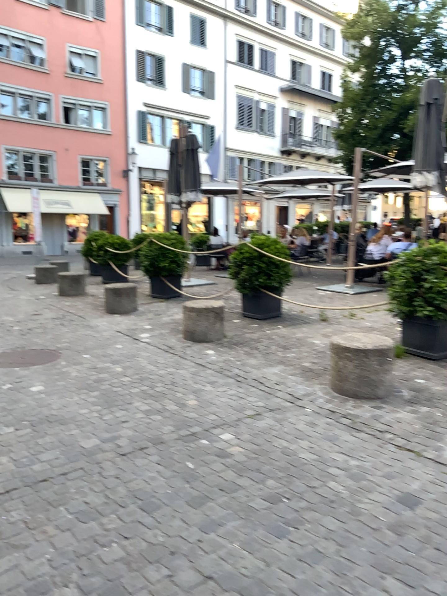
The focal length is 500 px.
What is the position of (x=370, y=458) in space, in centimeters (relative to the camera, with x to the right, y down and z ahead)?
(85, 96, 285)

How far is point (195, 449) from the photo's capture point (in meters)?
2.94

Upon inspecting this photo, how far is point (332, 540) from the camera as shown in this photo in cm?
208

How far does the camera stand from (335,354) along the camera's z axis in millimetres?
3902

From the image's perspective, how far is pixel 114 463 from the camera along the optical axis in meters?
2.75

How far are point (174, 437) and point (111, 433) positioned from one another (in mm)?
403

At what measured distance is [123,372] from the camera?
447cm

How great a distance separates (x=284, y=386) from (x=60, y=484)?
2.13 metres

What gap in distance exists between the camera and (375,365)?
12.6 ft

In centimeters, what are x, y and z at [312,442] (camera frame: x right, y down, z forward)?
(55, 93, 307)

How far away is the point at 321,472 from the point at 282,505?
418 mm

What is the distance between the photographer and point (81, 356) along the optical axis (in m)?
4.98

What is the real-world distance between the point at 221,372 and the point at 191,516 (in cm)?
234

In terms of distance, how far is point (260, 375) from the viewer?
451cm

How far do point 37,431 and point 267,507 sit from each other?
1.62m

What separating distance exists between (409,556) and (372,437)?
1.18 meters

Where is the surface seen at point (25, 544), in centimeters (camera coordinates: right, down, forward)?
(-81, 105, 206)

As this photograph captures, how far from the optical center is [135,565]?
6.31 ft
